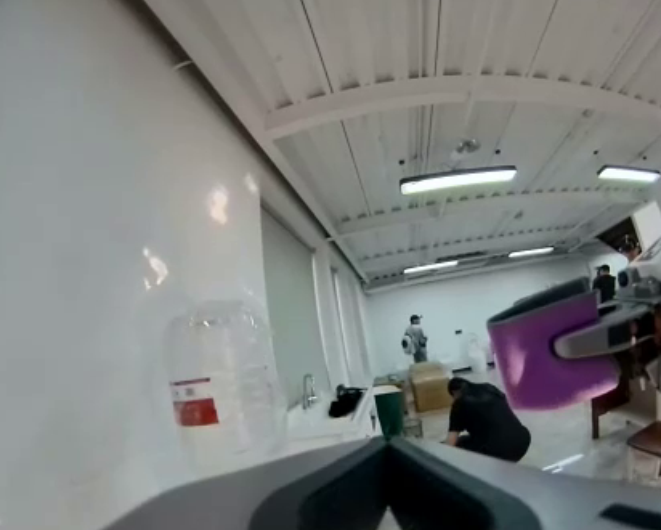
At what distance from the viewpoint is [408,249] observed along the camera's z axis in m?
4.154

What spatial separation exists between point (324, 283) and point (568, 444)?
3.126 m

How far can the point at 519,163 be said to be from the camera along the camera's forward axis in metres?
2.198

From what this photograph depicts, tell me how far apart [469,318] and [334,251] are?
101.25 inches

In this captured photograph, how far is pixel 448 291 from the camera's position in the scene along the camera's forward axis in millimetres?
3890

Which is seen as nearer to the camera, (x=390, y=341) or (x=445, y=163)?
(x=445, y=163)

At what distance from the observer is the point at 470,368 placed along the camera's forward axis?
336.6 centimetres

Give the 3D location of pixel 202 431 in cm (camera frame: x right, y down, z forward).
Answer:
(-27.7, 31.4, 40.9)

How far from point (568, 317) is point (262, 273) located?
1627mm

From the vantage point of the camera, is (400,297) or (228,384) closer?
(228,384)

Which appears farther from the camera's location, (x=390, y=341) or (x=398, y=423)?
(x=390, y=341)

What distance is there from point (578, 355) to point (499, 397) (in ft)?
4.860

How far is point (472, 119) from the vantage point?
1.760 metres

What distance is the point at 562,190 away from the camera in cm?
256.3

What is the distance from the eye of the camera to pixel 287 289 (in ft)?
7.678

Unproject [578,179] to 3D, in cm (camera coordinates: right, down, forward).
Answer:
(326.1, -143.4, 227.3)

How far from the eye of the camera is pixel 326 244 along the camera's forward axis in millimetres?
3423

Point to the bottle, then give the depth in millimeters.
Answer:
[218,376], 452 millimeters
